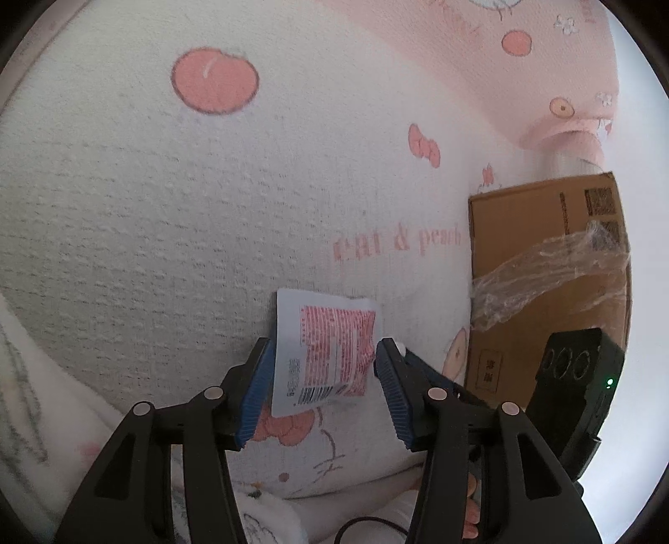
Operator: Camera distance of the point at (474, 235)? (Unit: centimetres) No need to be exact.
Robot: It's roughly 27 cm from the lens.
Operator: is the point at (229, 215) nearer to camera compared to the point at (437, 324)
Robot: Yes
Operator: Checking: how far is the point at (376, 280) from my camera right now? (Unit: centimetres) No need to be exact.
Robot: I'd estimate 18 cm.
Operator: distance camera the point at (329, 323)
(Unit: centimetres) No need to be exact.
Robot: That's 15 cm.
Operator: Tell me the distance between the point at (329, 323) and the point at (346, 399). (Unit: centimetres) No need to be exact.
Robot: I get 6 cm.
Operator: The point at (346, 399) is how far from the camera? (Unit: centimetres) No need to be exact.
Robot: Maybe 17 cm.
